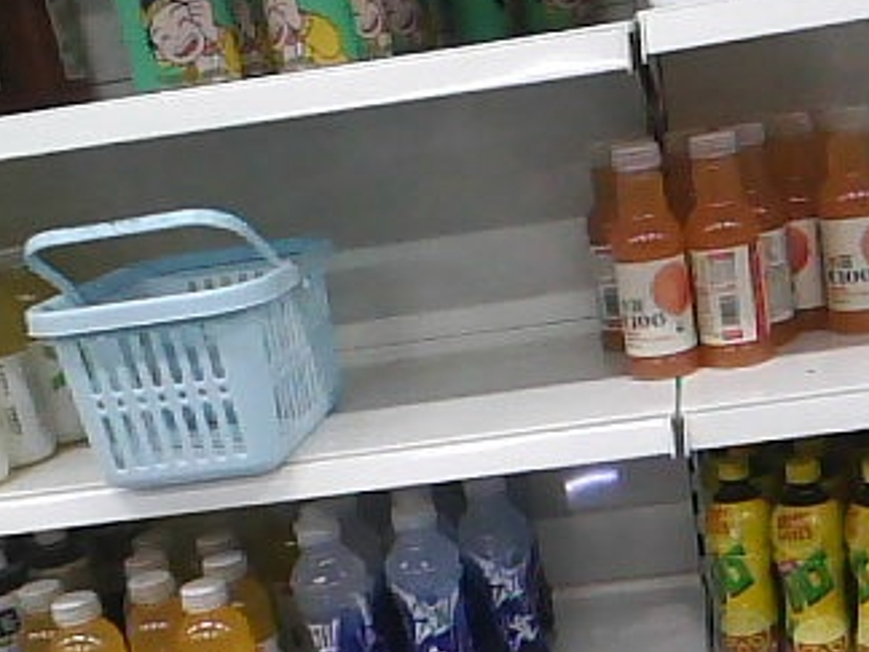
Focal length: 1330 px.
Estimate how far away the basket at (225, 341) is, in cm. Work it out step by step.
Actual size ≈ 20.0 cm
Opposite edges: (62, 362), (331, 328)
Size in pixels = √((331 - 62)² + (362 - 328)²) = 271 px
Depth = focal length · actual size / size in pixels = 1330 · 20.0 / 271 = 98.2 cm
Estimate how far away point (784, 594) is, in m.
1.226
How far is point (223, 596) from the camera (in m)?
1.042
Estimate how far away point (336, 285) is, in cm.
123.3
